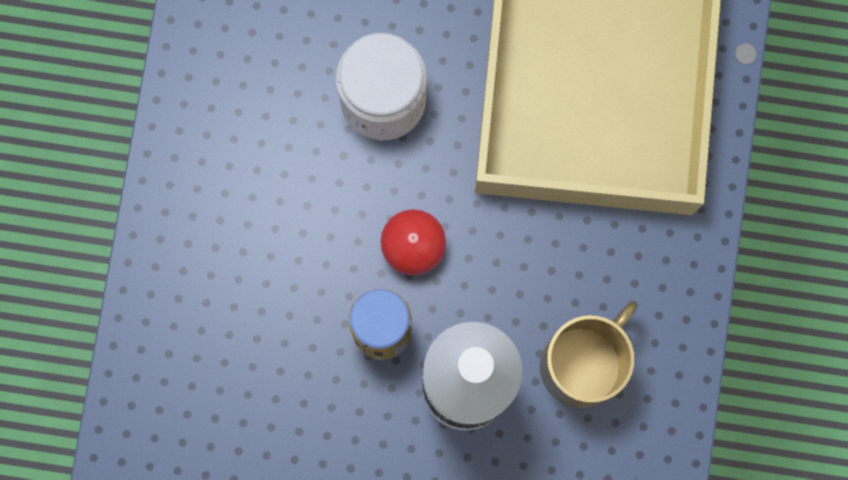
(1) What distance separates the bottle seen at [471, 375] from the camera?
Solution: Its depth is about 1.57 m.
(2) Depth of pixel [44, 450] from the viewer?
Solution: Close to 2.78 m.
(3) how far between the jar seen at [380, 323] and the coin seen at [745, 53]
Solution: approx 0.49 m
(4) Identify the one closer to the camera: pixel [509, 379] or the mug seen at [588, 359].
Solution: I'd say pixel [509, 379].
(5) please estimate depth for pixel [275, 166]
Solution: 1.90 m or so.
